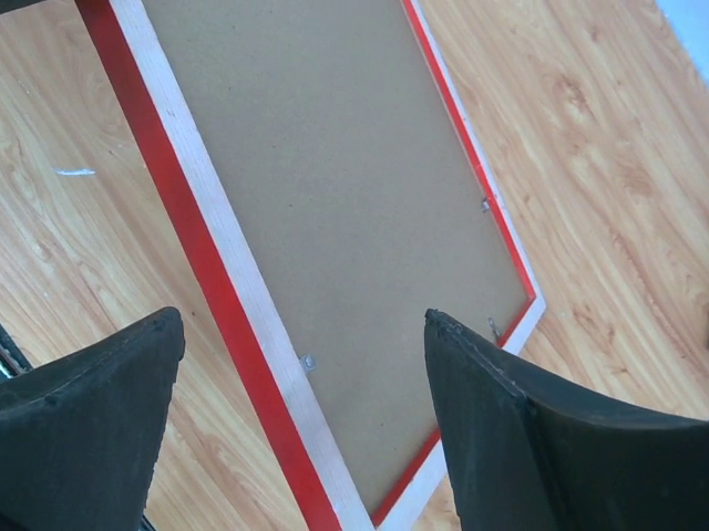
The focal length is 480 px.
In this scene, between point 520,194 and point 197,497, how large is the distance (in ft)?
1.31

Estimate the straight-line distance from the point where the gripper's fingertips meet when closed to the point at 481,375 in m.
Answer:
0.07

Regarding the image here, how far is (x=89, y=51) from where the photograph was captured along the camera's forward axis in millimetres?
376

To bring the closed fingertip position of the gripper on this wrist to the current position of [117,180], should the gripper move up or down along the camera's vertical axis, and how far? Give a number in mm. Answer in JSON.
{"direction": "up", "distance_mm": 87}

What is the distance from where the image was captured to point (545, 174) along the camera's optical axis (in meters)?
0.48

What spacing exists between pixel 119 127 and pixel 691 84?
23.14 inches

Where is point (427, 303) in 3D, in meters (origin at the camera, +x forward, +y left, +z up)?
(0.275, -0.041, -0.022)

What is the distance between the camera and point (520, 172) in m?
0.47

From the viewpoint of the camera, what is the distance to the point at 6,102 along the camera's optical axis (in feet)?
1.17

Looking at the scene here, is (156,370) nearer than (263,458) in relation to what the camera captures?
Yes

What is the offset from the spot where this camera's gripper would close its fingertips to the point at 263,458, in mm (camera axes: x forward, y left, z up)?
(248, 61, -146)

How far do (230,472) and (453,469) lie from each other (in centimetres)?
32.2

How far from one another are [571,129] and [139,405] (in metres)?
0.50

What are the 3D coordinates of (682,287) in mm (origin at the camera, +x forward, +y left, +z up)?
(519, -343, -23)

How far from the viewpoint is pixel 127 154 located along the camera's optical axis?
0.38 m

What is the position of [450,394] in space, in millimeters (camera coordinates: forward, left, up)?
(122, -24, -32)

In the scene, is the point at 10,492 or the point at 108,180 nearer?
the point at 10,492

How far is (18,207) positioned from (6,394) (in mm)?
353

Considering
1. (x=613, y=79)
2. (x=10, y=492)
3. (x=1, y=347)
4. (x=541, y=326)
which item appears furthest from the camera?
(x=613, y=79)

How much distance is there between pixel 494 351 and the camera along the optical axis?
0.11 m

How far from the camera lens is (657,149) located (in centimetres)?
52.0

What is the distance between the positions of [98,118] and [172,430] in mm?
264

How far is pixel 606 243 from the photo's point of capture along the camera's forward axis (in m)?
0.50

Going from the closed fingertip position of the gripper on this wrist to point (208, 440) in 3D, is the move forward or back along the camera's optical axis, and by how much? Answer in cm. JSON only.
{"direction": "forward", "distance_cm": 23.6}

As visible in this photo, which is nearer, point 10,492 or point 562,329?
point 10,492

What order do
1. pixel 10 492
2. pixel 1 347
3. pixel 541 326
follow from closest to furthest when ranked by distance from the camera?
1. pixel 10 492
2. pixel 1 347
3. pixel 541 326

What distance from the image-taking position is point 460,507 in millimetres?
114
